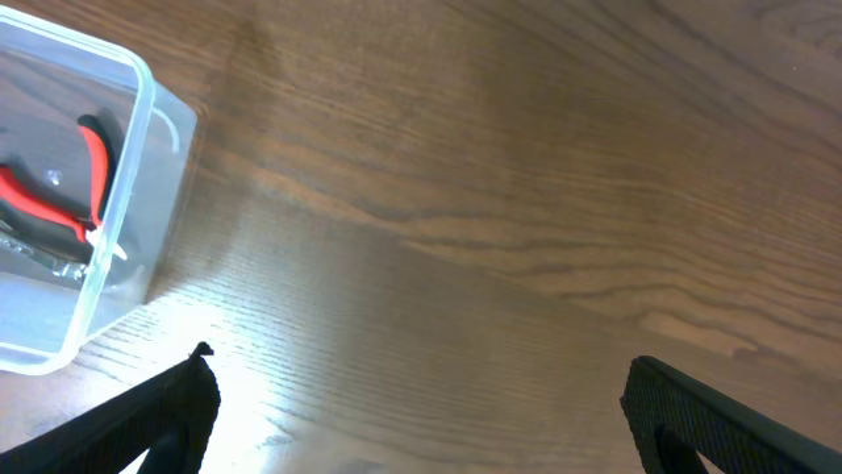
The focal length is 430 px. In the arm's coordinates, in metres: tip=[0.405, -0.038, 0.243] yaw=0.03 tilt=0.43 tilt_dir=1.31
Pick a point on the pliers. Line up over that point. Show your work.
Pliers: pixel (88, 125)
Going straight down, the gripper lands at: (377, 271)
Offset right in the picture ≈ -0.209 m
Offset up in the picture ≈ 0.107 m
Picture right, in the arm's axes = (cos(yaw), sin(yaw)) = (cos(0.03), sin(0.03)) = (1.000, 0.030)
Picture up, in the arm's axes = (-sin(yaw), cos(yaw)) = (-0.030, 1.000)
Move = offset right × picture right + offset up × picture up = -0.209 × (1.000, 0.030) + 0.107 × (-0.030, 1.000) = (-0.212, 0.101) m
Goal = tip + move = (0.405, -0.038) + (-0.212, 0.101) = (0.193, 0.063) m
Length of the move = √((-0.212)² + 0.101²) = 0.235 m
Lined up to begin with (within 0.02 m)? 0.235 ≥ 0.02, so no
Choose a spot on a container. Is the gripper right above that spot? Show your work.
Container: pixel (71, 77)
Going straight down, the gripper lands at: (377, 271)
Offset right in the picture ≈ -0.226 m
Offset up in the picture ≈ 0.145 m
Picture right, in the arm's axes = (cos(yaw), sin(yaw)) = (cos(0.03), sin(0.03)) = (1.000, 0.030)
Picture up, in the arm's axes = (-sin(yaw), cos(yaw)) = (-0.030, 1.000)
Move = offset right × picture right + offset up × picture up = -0.226 × (1.000, 0.030) + 0.145 × (-0.030, 1.000) = (-0.230, 0.138) m
Goal = tip + move = (0.405, -0.038) + (-0.230, 0.138) = (0.175, 0.100) m
Length of the move = √((-0.230)² + 0.138²) = 0.268 m
Lined up (within 0.02 m)? 0.268 ≥ 0.02, so no
